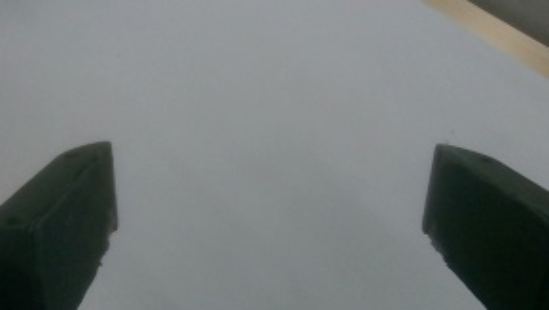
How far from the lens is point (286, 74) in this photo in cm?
28.9

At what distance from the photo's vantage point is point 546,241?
0.071 m

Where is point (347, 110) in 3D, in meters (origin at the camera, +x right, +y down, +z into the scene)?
(0.048, -0.030, 0.279)

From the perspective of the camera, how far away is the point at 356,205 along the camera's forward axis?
236 mm

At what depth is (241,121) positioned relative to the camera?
25.4 cm

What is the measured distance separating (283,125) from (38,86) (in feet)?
0.496

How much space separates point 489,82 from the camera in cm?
32.8

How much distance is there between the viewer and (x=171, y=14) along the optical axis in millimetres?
301

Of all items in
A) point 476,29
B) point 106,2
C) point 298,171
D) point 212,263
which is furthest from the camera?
point 476,29

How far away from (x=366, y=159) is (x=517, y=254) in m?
0.182

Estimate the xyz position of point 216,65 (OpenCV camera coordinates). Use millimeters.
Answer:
(-40, -62, 279)

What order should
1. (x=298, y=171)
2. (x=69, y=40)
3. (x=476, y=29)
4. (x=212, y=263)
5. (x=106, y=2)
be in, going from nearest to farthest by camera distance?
(x=212, y=263) → (x=298, y=171) → (x=69, y=40) → (x=106, y=2) → (x=476, y=29)

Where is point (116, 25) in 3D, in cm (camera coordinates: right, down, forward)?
(-11.3, -9.3, 28.1)

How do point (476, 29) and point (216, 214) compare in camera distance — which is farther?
point (476, 29)

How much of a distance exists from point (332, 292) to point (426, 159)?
0.113 meters

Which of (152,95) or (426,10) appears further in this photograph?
(426,10)

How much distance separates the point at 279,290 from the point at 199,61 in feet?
0.526

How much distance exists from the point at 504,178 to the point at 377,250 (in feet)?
0.475

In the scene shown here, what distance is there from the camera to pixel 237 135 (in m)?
0.247

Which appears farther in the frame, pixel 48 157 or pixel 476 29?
pixel 476 29

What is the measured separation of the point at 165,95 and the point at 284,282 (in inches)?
5.25

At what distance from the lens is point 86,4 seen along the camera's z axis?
0.940 ft

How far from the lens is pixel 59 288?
0.224 feet
